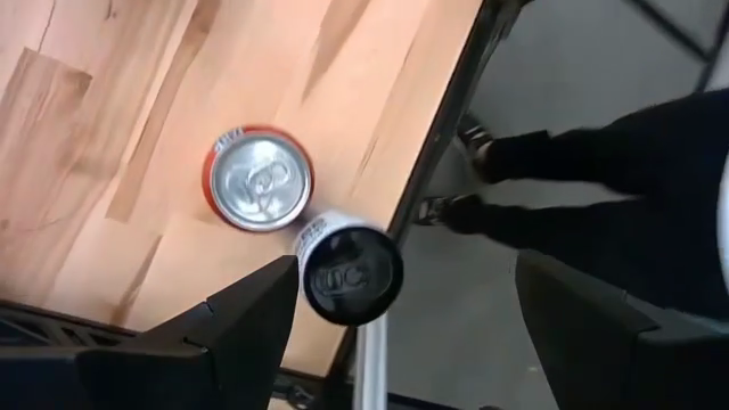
The approach-axis offset between the TCP and the red can near (259, 180) is 10.0cm.
The forward distance from the fingertips along the gripper's axis to the black can near (351, 273) is 7.6cm.
Seen from the wrist camera, the red can near (259, 180) is offset from the fingertips by 7.0cm to the left.
